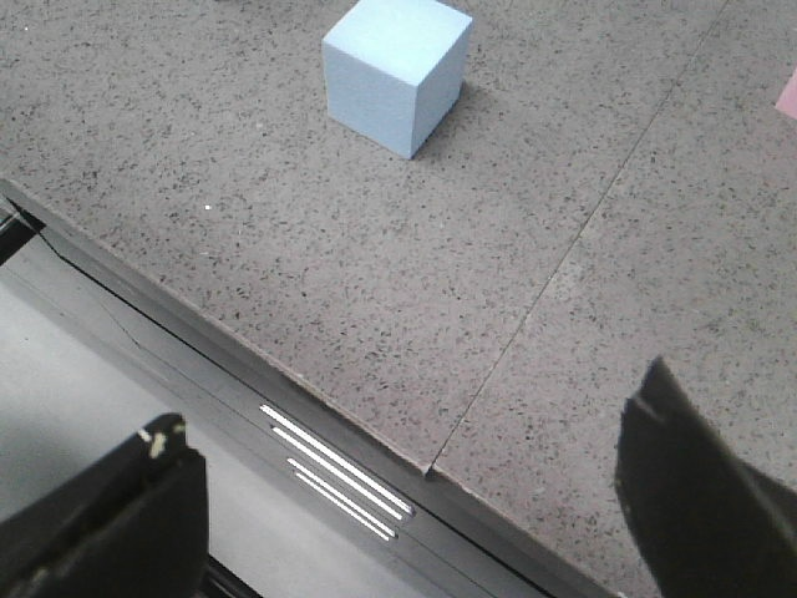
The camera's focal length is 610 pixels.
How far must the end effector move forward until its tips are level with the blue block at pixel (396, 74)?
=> 9.1 in ahead.
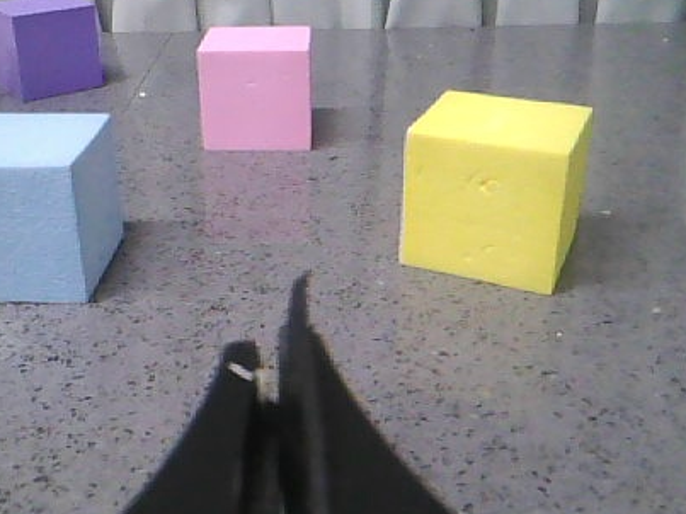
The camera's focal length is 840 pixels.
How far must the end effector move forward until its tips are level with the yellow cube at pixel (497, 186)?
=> 7.9 in ahead.
